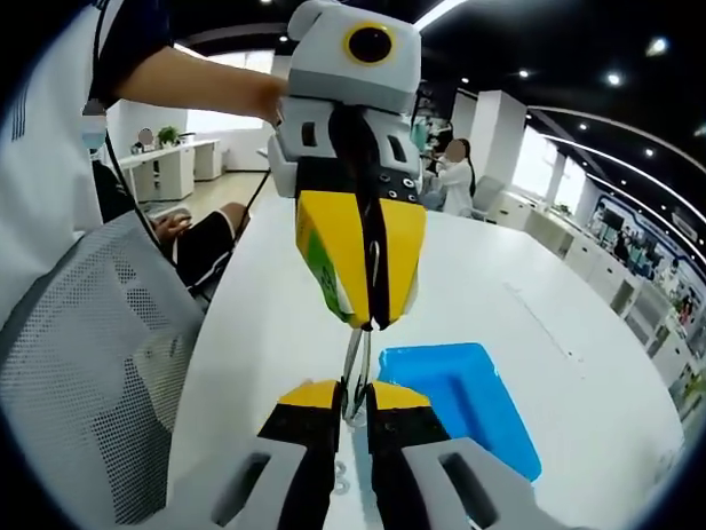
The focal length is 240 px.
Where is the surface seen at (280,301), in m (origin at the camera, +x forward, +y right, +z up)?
(0.317, -0.098, -0.049)

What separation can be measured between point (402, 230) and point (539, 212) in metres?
3.264

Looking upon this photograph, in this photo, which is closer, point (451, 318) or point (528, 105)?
point (451, 318)

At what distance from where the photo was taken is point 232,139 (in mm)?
3619

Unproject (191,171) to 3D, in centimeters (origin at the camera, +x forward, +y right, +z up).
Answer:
(270.4, -229.9, 135.8)

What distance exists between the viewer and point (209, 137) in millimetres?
3489

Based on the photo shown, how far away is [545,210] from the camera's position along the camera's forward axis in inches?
92.36

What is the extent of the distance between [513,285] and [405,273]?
0.537m

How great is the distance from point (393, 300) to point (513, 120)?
4.781 metres

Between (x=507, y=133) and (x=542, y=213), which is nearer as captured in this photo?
(x=542, y=213)

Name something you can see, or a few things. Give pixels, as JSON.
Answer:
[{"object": "mesh chair", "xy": [92, 371]}, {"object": "thin tweezers", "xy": [355, 365]}]

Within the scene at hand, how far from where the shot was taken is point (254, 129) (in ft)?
11.895

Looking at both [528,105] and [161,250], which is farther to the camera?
[528,105]

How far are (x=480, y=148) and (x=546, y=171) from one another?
207.3 cm

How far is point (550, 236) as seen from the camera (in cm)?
236.9

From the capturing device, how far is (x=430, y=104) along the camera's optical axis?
1575mm

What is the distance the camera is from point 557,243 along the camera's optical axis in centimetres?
237.5

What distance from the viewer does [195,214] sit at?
7.309ft
